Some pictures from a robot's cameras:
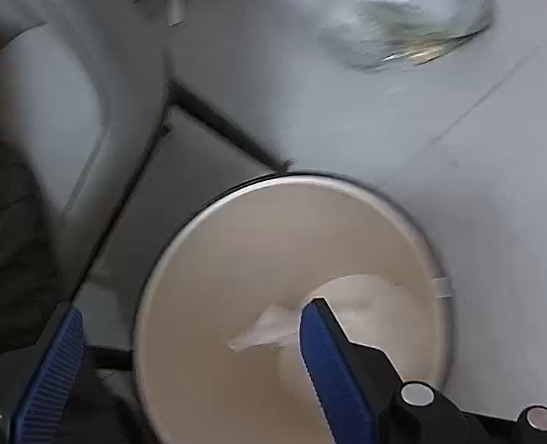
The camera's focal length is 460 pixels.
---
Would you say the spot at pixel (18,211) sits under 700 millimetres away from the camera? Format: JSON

{"value": true}

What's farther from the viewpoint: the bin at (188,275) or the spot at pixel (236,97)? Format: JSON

{"value": "spot at pixel (236,97)"}

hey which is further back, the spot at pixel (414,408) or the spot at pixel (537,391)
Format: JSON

{"value": "spot at pixel (537,391)"}

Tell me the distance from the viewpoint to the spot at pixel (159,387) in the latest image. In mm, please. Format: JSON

{"value_mm": 340}

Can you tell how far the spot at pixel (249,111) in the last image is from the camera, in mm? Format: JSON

{"value_mm": 883}

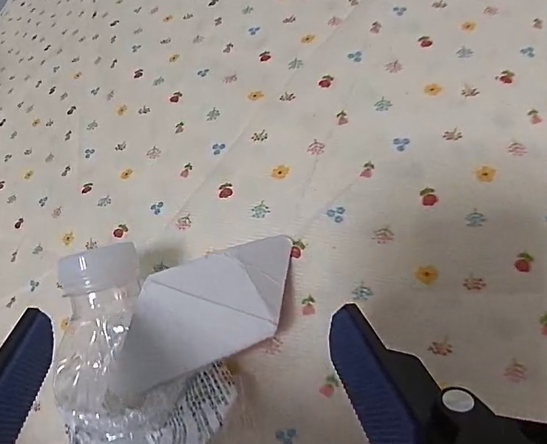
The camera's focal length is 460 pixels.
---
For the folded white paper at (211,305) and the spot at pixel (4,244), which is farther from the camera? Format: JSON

{"value": "spot at pixel (4,244)"}

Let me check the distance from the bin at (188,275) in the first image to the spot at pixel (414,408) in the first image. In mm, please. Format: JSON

{"value_mm": 316}

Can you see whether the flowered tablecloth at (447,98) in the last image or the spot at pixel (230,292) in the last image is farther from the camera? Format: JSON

{"value": "flowered tablecloth at (447,98) in the last image"}

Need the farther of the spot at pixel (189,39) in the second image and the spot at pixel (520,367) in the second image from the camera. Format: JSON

{"value": "spot at pixel (189,39) in the second image"}

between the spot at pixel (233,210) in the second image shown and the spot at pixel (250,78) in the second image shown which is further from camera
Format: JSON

{"value": "spot at pixel (250,78) in the second image shown"}

